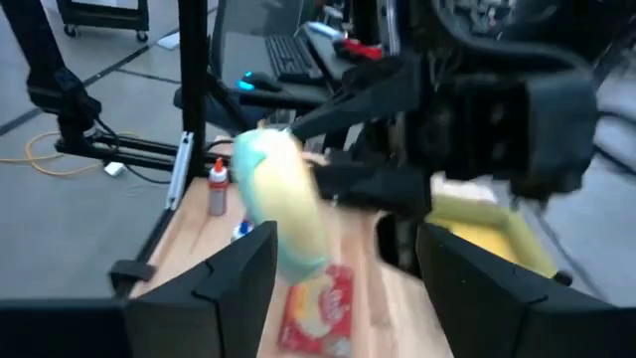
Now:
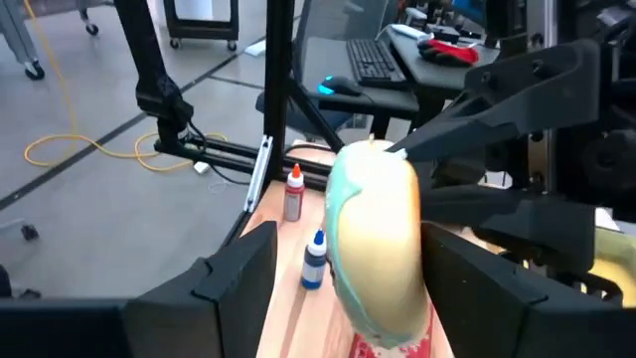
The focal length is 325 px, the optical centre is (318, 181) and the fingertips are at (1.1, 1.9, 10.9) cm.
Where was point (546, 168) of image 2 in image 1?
[398, 146]
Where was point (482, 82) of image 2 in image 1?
[352, 80]
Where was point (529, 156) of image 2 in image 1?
[389, 137]
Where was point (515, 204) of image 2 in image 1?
[372, 171]
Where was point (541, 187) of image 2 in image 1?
[396, 161]
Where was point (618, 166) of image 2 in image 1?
[437, 142]
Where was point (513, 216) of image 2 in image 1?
[370, 180]
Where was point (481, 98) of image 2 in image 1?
[352, 92]
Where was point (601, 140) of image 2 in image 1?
[428, 123]
